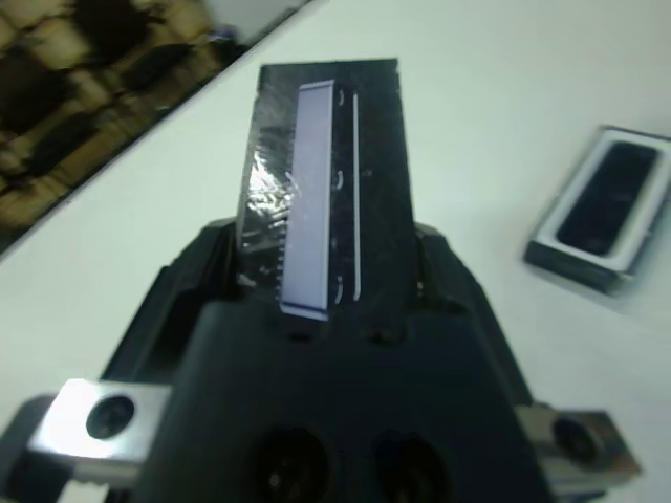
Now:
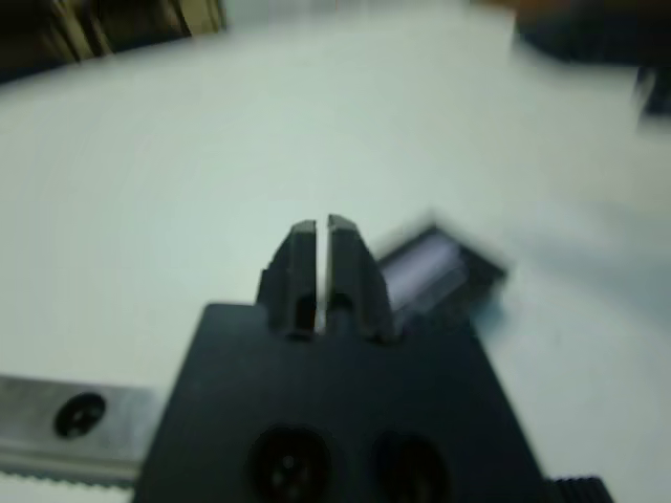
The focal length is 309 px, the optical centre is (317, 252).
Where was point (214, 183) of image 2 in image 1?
hidden
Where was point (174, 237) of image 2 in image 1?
hidden
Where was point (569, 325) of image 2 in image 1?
out of view
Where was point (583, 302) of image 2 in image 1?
out of view
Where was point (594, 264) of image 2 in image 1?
out of view
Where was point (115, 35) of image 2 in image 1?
[107, 64]
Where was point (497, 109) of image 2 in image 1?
out of view
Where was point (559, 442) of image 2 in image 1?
out of view
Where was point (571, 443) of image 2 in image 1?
out of view
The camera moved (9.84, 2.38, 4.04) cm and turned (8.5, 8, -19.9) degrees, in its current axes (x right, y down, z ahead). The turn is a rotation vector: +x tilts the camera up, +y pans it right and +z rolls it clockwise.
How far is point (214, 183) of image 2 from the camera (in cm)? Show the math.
Match in image 1: hidden, so can't triangulate
Depth: about 26.5 cm
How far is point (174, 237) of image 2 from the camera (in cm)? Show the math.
Match in image 1: hidden, so can't triangulate
Depth: about 22.3 cm
